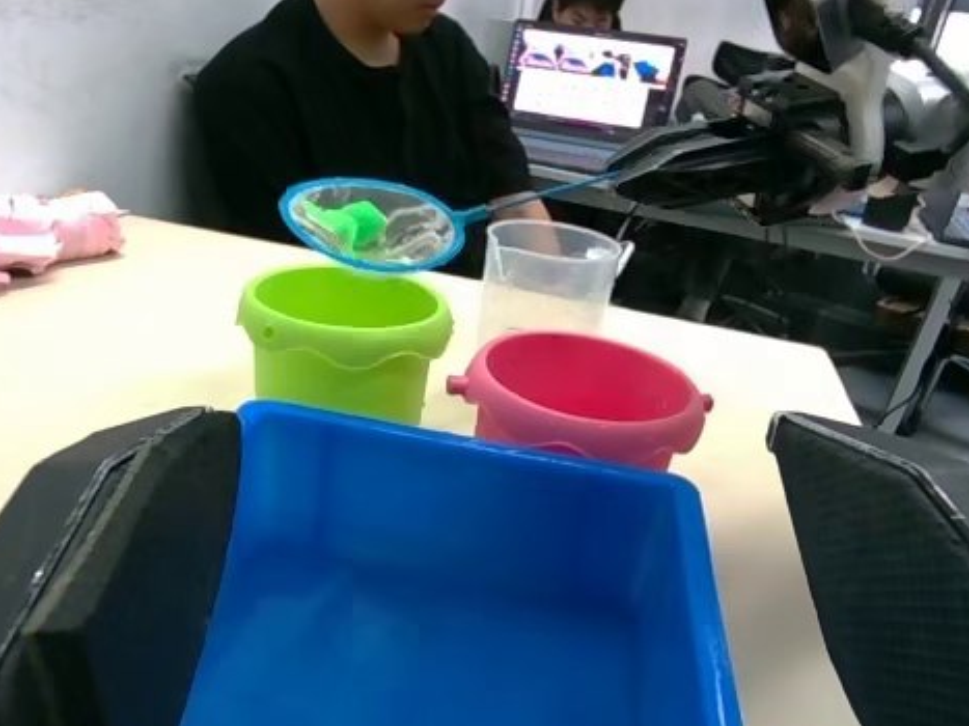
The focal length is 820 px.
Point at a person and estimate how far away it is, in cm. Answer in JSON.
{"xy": [370, 61], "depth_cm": 94.0}
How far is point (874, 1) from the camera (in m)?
0.298
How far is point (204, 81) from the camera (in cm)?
91.5
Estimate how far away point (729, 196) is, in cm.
36.2
